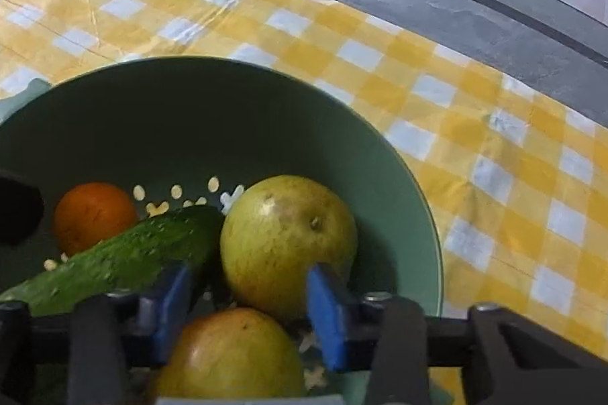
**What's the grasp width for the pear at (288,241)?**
5.6 cm

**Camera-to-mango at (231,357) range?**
16.7 cm

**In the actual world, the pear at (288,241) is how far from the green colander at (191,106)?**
8.9 cm

